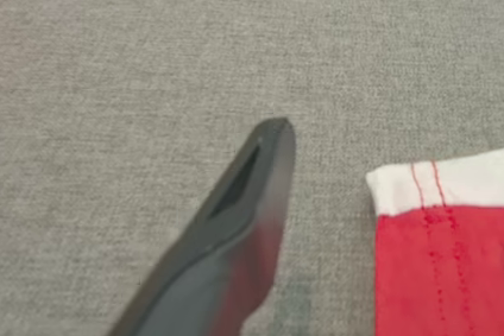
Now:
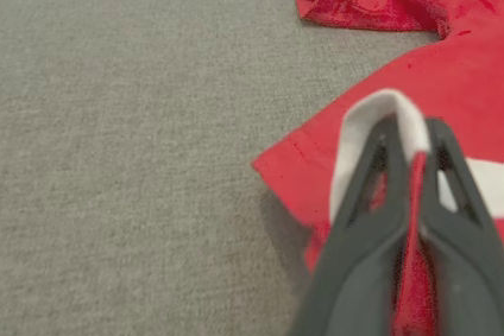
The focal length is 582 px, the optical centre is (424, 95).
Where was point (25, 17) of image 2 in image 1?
out of view
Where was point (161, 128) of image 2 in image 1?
out of view
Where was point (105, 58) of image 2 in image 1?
out of view
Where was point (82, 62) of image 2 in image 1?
out of view
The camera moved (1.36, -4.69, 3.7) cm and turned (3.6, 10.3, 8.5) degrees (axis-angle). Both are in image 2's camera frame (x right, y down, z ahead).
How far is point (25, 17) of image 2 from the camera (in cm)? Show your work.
Same point in image 1: out of view, so can't triangulate
Depth by eye ≈ 26.0 cm
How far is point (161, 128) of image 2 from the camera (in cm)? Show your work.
Same point in image 1: out of view, so can't triangulate
Depth by eye ≈ 20.1 cm
